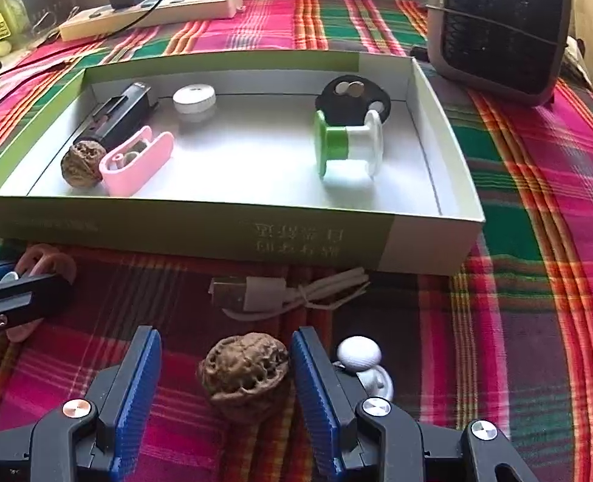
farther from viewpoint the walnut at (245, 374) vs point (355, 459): The walnut at (245, 374)
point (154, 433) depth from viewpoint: 0.111 meters
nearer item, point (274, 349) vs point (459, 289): Point (274, 349)
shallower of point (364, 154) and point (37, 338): Point (37, 338)
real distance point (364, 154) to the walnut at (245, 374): 0.119 meters
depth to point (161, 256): 0.160 meters
